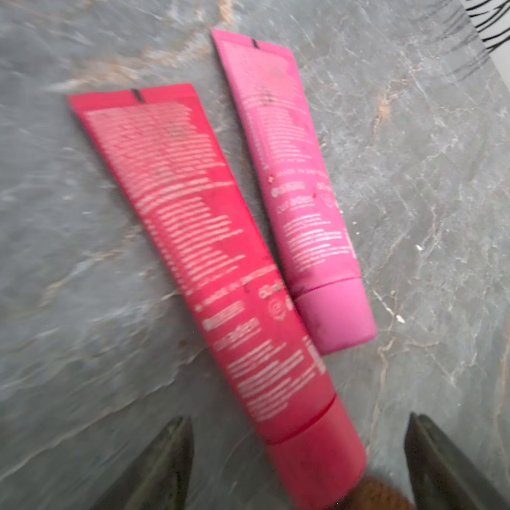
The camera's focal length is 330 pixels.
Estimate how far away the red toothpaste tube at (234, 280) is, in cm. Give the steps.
Actual span ≈ 14.8 cm
Edges: (128, 90), (351, 489)
Apparent span = √((351 − 128)² + (489 − 90)²) = 457 px
Depth = focal length × actual span ÷ apparent span = 330 × 14.8 ÷ 457 = 10.7 cm
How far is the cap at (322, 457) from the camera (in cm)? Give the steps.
Actual span ≈ 2.8 cm
Edges: (281, 479), (359, 438)
Apparent span = √((359 − 281)² + (479 − 438)²) = 88 px
Depth = focal length × actual span ÷ apparent span = 330 × 2.8 ÷ 88 = 10.5 cm
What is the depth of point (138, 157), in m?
0.112
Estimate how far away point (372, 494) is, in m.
0.125
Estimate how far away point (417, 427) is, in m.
0.088
